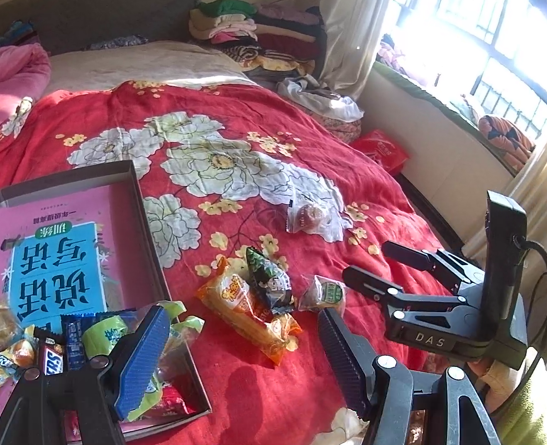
how far away is the orange packet at (247, 311) from the camera in this shot
0.205 m
At what distance from the camera does the dark green packet at (270, 278) appear?
0.226 m
Length of the straight line joining the surface at (386, 265) and the shallow grey box at (120, 235)?
0.326 m
The surface at (298, 123) — depth?
0.576 m
Depth ordering question: the shallow grey box at (120, 235) in front of the surface at (265, 391) relative to the camera? Write 1 for yes and 0 for no.
0
quick q: the surface at (386, 265) under 0.23 m from the cam? Write 1 for yes and 0 for no.
0
Could you estimate how far the surface at (114, 52) is from the camera?
0.960 m
Range to the surface at (238, 180)?
0.354 m
